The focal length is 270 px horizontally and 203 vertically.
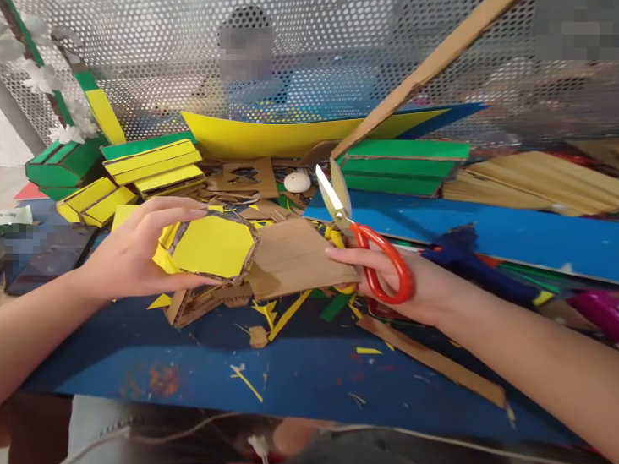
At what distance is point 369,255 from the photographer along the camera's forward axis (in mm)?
303

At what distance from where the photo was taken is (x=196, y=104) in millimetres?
720

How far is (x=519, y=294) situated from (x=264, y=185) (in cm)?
38.3

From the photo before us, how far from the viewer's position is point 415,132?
0.555 metres

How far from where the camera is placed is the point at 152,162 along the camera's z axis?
0.405 m

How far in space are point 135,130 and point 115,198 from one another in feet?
1.301

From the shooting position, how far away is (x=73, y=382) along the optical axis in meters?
0.215

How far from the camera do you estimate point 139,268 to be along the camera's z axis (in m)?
0.213

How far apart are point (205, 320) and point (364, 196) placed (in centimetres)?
39.9

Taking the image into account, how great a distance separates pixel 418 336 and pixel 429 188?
32.2 cm

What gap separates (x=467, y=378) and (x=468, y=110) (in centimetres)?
43.4

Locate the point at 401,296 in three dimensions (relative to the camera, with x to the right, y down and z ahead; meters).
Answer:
(0.075, 0.076, 0.298)

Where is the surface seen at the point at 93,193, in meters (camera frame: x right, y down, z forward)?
(-0.356, -0.084, 0.356)

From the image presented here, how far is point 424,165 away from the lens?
1.619 feet

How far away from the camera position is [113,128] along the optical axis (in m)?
0.405

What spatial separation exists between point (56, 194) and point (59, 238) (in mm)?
119

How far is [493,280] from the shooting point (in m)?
0.414

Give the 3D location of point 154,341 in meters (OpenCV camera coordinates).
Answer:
(-0.164, 0.163, 0.266)
